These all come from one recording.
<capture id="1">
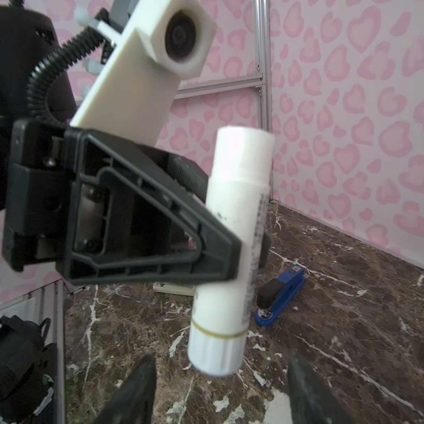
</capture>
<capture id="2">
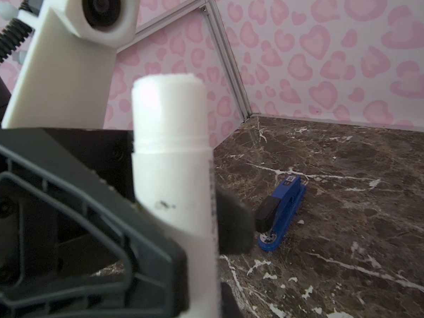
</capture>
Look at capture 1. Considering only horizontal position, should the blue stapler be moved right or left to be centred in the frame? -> left
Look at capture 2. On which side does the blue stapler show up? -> right
